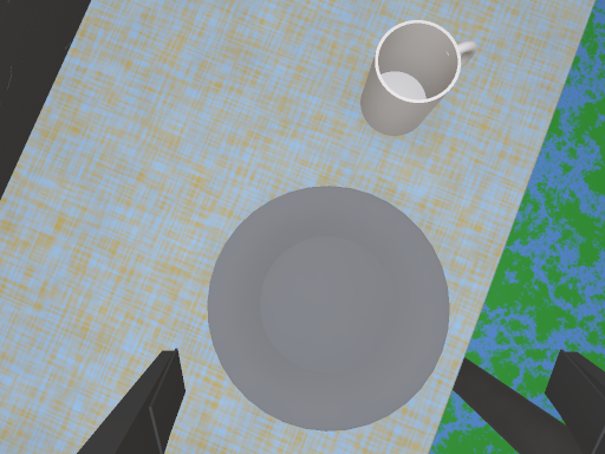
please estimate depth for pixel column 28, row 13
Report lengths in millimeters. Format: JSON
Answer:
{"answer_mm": 499}
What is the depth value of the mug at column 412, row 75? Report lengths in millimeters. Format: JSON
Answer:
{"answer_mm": 426}
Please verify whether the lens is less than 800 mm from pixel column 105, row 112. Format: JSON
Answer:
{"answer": true}
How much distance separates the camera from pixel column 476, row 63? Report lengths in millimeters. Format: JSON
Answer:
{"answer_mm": 433}
